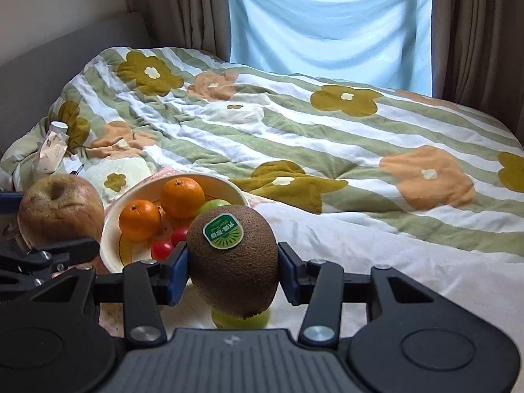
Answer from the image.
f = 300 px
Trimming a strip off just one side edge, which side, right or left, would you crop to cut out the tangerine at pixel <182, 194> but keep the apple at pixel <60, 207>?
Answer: right
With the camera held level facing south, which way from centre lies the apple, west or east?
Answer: east
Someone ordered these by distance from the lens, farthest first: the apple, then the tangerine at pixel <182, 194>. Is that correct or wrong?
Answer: wrong
